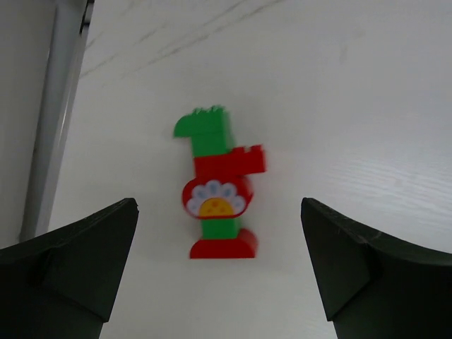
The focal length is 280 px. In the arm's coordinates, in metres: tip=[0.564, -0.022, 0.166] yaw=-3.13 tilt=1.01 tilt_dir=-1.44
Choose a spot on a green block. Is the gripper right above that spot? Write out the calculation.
Green block: pixel (215, 229)
Going straight down, the gripper lands at: (242, 203)
Offset right in the image ≈ -0.026 m
Offset up in the image ≈ -0.024 m
Image right, in the arm's axes = (cos(yaw), sin(yaw)) = (cos(-3.13), sin(-3.13)) = (-1.000, -0.012)
Image up, in the arm's axes = (-sin(yaw), cos(yaw)) = (0.012, -1.000)
Move = offset right · image right + offset up · image up = -0.026 · (-1.000, -0.012) + (-0.024) · (0.012, -1.000) = (0.026, 0.024) m
Goal = tip + move = (0.564, -0.022) + (0.026, 0.024) = (0.590, 0.002) m
Length of the move = √(0.026² + 0.024²) = 0.035 m
Lined up (within 0.02 m)? 0.035 ≥ 0.02, so no
